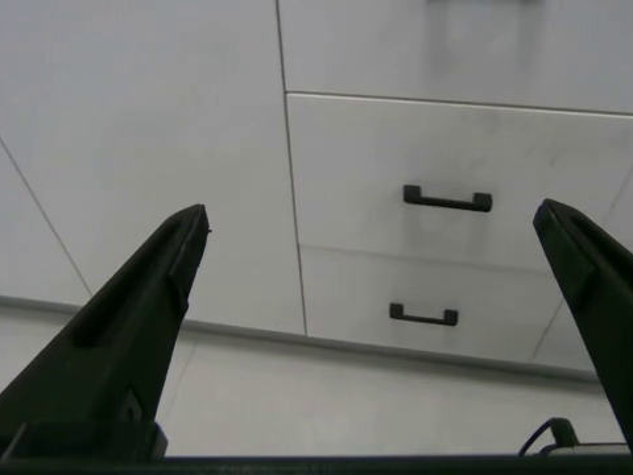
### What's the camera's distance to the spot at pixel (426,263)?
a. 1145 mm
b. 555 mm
b. 555 mm

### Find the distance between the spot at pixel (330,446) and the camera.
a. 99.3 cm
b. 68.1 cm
b. 68.1 cm

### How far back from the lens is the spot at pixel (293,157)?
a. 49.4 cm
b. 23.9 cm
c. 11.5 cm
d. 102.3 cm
a. 49.4 cm

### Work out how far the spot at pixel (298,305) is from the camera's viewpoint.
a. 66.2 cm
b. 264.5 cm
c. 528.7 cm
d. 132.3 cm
a. 66.2 cm

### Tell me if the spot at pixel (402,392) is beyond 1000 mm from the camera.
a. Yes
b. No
b. No

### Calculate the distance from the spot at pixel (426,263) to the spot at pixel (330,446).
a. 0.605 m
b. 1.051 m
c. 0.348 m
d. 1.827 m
c. 0.348 m

